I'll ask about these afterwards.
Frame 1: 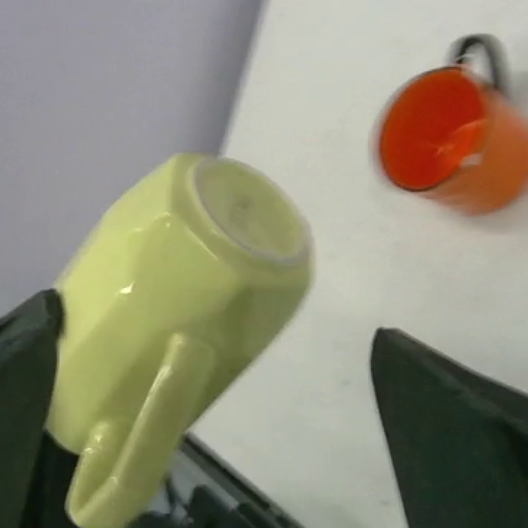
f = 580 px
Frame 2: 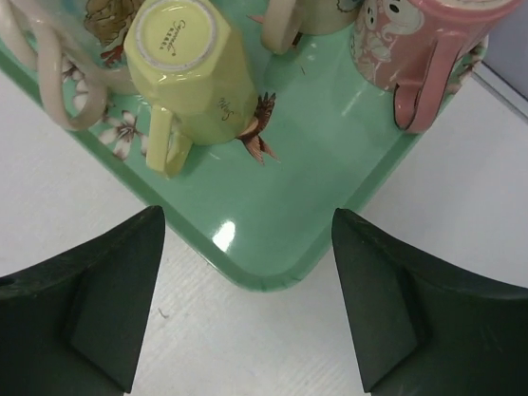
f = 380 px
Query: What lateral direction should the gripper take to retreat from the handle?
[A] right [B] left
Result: B
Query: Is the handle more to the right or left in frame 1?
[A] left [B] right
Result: A
